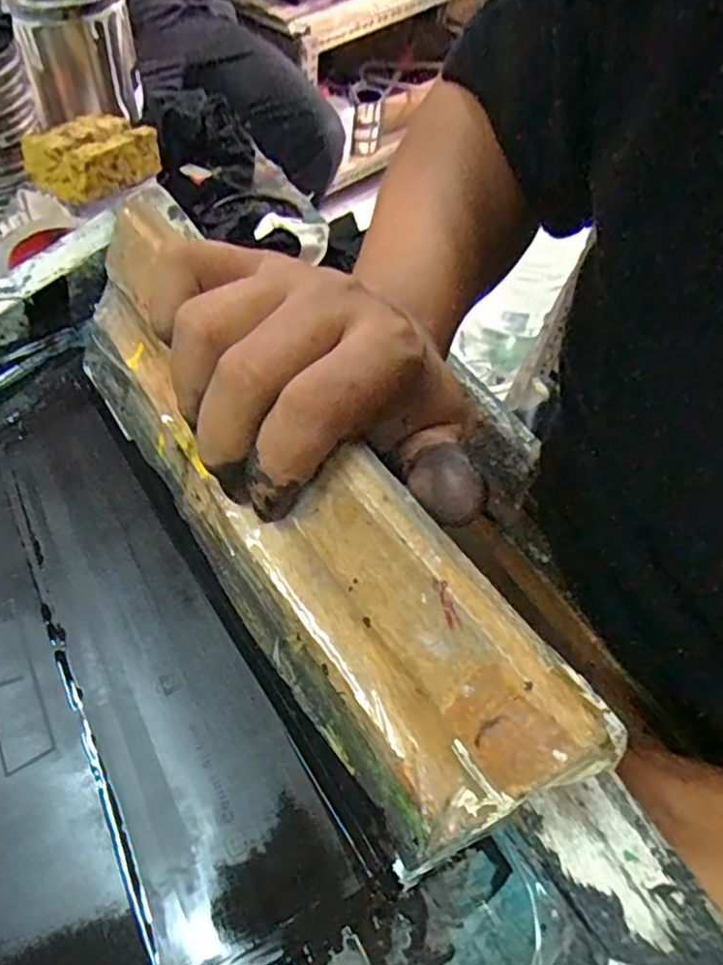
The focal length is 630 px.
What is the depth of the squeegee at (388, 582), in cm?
21.9
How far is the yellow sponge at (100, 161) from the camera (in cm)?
52.8
